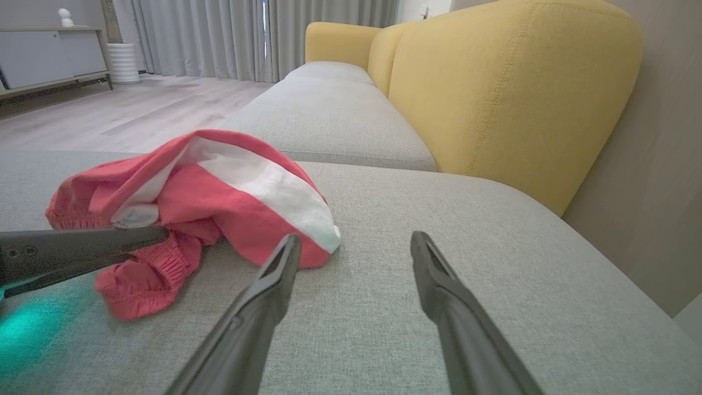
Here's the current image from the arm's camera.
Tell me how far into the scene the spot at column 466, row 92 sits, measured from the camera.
58.6 cm
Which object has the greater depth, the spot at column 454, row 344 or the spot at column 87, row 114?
The spot at column 87, row 114
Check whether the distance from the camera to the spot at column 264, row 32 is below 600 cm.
Yes
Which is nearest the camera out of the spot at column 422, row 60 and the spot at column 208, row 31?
The spot at column 422, row 60
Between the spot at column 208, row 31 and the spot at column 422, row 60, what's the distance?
326.0 cm
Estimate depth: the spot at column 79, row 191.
18.8 cm
